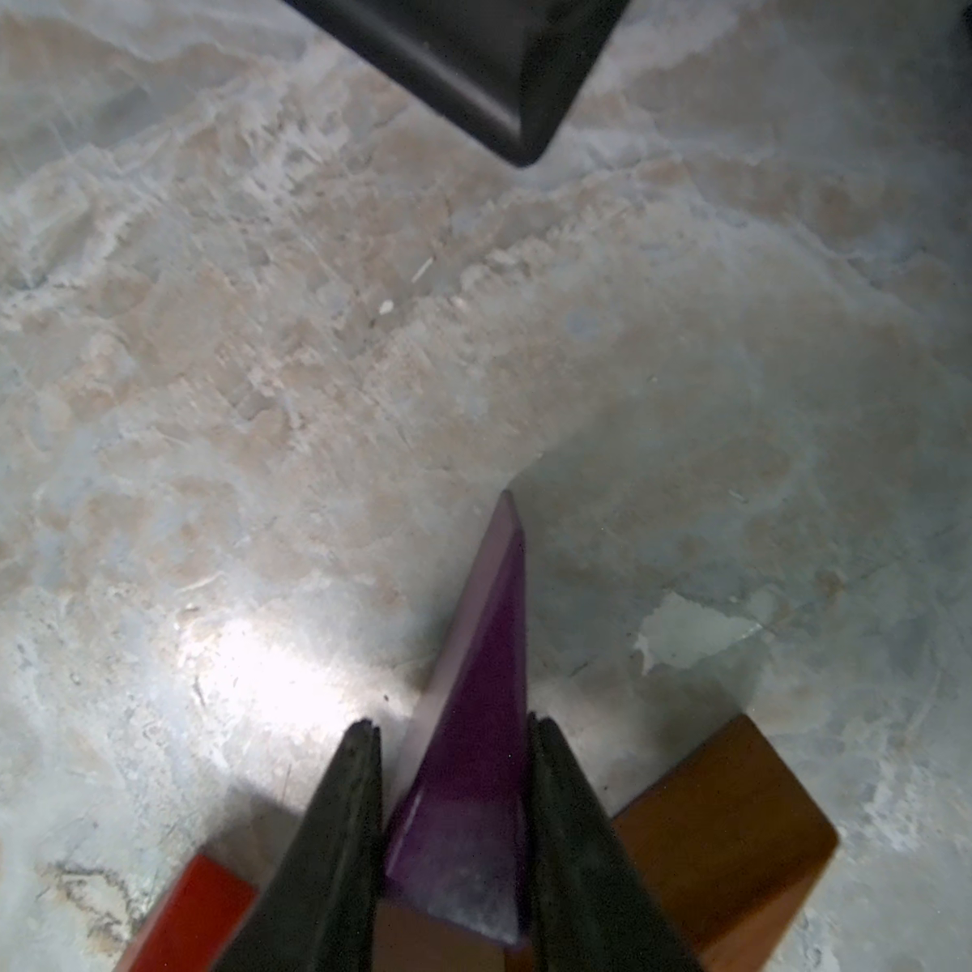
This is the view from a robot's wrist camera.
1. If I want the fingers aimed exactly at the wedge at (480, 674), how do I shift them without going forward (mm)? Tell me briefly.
Correction is 5 mm right and 26 mm up.
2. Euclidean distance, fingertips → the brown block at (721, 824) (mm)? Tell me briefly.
It measures 46 mm.
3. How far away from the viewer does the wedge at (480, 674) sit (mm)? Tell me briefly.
Approximately 84 mm.
